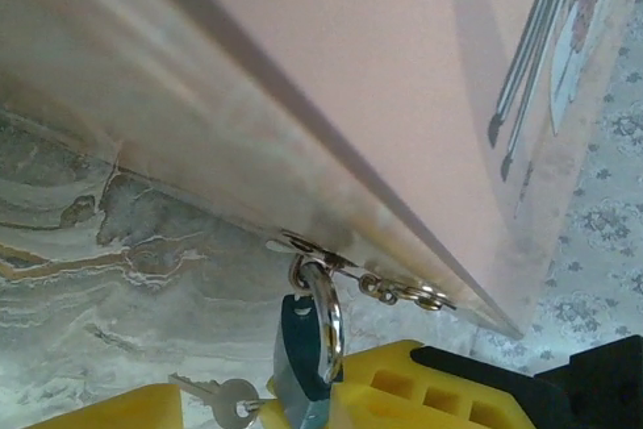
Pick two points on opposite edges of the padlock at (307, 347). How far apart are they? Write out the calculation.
Real size ≈ 1.5 cm
Endpoints: (274, 345), (344, 351)
Apparent size = √((344 − 274)² + (351 − 345)²) = 70 px
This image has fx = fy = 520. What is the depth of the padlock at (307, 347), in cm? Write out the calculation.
Distance = focal length × real size / apparent size = 520 × 1.5 / 70 = 11.1 cm
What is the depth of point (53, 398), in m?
0.130
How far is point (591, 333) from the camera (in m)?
0.617
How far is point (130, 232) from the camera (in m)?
0.136
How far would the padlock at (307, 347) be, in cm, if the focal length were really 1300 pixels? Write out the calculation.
Distance = focal length × real size / apparent size = 1300 × 1.5 / 70 = 27.9 cm
